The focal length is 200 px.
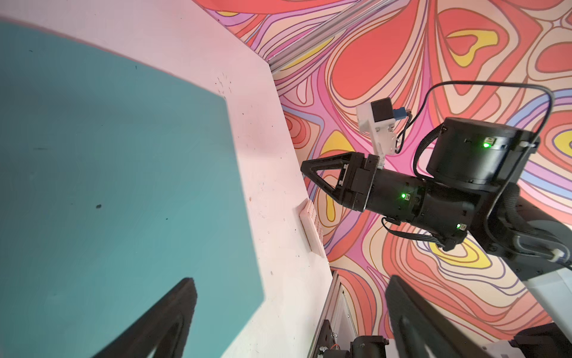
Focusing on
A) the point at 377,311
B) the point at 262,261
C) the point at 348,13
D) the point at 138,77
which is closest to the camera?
the point at 138,77

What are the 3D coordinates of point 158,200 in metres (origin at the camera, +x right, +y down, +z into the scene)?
(-0.146, 0.027, 0.228)

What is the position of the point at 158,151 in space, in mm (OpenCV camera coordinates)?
(-157, -27, 243)

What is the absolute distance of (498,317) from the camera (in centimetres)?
55.0

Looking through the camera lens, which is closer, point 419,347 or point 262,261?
point 419,347

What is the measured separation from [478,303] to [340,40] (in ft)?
2.733

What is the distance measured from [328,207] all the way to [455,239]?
0.486 metres

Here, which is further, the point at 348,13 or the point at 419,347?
the point at 348,13

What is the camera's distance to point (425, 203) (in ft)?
0.754

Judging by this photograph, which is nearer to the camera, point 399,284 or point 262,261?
point 399,284

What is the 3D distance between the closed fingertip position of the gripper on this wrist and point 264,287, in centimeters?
28.8

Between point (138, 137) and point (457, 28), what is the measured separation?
0.762 metres

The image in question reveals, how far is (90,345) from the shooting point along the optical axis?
0.152 meters

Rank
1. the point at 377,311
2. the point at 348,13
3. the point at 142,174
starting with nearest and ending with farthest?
the point at 142,174 → the point at 348,13 → the point at 377,311

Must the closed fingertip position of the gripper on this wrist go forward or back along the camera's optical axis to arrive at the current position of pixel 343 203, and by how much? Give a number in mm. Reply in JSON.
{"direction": "forward", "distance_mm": 164}

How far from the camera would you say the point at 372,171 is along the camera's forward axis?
0.236 m

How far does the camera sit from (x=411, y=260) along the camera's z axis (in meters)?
0.617

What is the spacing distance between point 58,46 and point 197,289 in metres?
0.266

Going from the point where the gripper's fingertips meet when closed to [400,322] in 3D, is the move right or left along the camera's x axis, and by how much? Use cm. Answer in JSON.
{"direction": "right", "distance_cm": 4.8}

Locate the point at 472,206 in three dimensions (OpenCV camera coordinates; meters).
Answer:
(0.199, 0.031, 0.215)

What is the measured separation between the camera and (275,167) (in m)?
0.508

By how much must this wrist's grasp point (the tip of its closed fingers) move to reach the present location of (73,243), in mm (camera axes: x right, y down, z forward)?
(-170, 0, 65)

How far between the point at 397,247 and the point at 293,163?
41.1 centimetres

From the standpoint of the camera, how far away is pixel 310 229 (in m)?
0.545

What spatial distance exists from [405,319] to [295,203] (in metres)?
0.478

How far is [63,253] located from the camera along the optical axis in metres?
0.153

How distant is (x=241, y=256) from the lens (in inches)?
12.49
